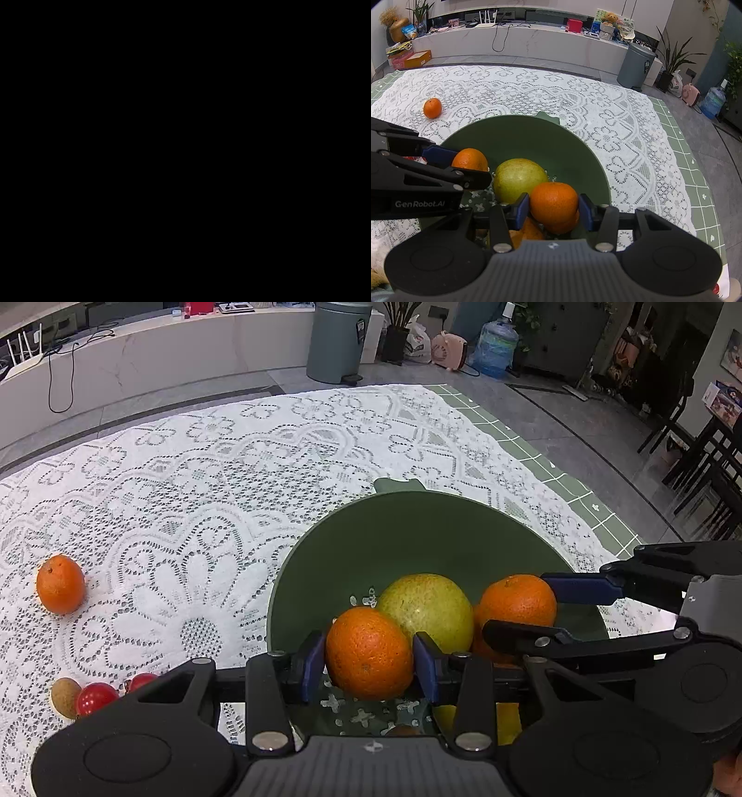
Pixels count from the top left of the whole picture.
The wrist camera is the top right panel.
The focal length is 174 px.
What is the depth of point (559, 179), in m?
0.230
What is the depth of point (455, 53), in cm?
138.7
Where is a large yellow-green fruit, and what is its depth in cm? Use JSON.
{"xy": [519, 179], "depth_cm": 18.1}
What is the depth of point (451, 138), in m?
0.177
